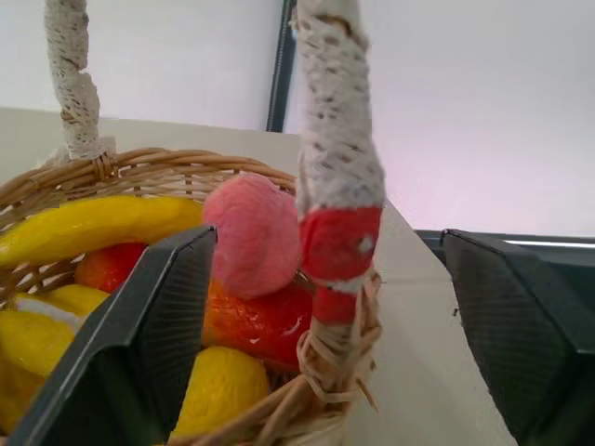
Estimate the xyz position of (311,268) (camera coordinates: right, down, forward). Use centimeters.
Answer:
(0.4, 1.0, 8.3)

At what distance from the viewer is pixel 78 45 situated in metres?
0.179

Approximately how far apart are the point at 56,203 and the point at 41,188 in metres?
0.013

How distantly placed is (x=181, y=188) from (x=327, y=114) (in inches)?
7.67

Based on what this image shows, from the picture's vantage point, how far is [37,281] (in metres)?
0.212

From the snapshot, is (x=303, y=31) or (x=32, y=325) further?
(x=32, y=325)

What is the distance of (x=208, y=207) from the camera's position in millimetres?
178

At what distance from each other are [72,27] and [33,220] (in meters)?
0.099

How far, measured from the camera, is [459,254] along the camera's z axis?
0.090 meters

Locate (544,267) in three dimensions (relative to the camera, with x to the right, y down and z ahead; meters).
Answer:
(0.048, 0.008, 0.069)

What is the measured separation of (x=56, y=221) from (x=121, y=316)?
0.544 ft

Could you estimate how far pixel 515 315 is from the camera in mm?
68

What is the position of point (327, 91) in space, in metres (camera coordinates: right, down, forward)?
(0.008, -0.029, 0.080)

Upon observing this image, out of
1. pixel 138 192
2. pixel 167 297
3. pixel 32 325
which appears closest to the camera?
pixel 167 297

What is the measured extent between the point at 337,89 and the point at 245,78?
767 mm

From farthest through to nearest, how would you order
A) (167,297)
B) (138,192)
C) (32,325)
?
1. (138,192)
2. (32,325)
3. (167,297)

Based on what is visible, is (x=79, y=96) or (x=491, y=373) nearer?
(x=491, y=373)

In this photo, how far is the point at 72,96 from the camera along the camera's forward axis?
19.4 centimetres

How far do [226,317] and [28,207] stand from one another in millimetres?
137

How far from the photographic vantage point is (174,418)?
0.072 meters

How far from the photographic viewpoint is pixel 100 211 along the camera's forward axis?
0.202 metres

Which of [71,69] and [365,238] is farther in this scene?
[71,69]

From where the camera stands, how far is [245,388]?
15.7 cm
